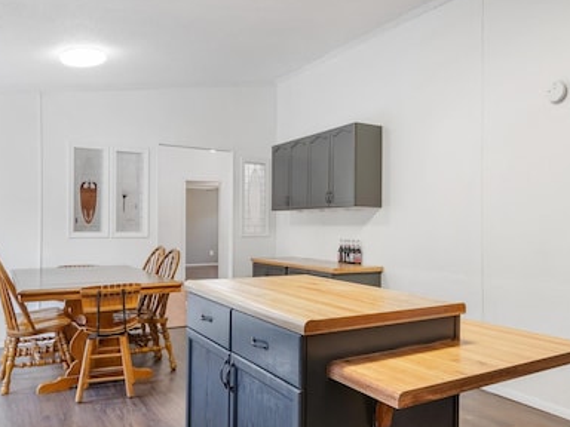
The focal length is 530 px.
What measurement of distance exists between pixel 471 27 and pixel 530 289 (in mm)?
1888

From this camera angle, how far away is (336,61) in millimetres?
5318

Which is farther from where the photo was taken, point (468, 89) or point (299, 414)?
point (468, 89)

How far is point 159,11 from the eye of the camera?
3.49 m

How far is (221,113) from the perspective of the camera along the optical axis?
6.15 m

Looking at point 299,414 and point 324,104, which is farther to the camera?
point 324,104

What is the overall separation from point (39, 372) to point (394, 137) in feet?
11.2

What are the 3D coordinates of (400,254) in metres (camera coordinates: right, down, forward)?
(0.98, 0.35, 4.41)

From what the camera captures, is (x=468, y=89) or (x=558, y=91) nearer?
(x=558, y=91)

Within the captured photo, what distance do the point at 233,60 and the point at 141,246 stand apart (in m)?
2.20

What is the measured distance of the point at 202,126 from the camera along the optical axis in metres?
6.04

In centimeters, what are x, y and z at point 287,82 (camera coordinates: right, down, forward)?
(4, -153, 621)

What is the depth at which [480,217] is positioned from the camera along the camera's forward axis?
3612 millimetres

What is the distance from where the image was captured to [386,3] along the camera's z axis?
3.86 metres

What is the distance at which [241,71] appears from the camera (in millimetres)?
5509

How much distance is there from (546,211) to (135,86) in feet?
13.7

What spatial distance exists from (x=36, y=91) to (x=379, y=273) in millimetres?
3652

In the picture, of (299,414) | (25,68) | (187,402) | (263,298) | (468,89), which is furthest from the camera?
(25,68)

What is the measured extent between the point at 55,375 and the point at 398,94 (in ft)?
11.6

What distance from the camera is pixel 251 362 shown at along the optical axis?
1782 mm

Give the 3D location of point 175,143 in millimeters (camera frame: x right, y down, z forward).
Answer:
(-1179, -769, 5915)

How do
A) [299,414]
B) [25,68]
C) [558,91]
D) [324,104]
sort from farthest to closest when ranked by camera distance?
1. [324,104]
2. [25,68]
3. [558,91]
4. [299,414]

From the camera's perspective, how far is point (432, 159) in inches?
160
